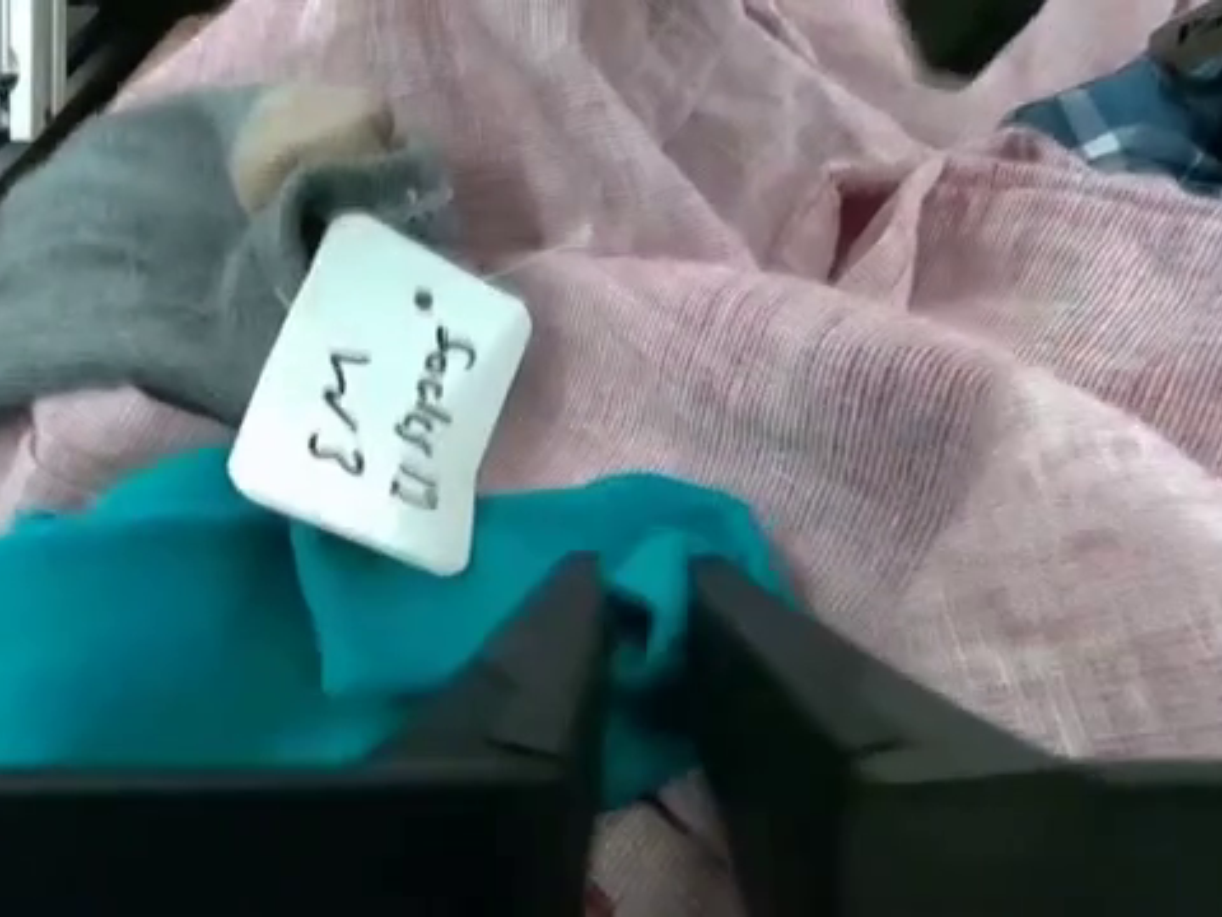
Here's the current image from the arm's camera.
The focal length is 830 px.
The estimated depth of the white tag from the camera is eleven centimetres.
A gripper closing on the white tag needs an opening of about three centimetres.
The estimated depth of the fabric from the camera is ten centimetres.
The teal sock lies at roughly ten centimetres from the camera.
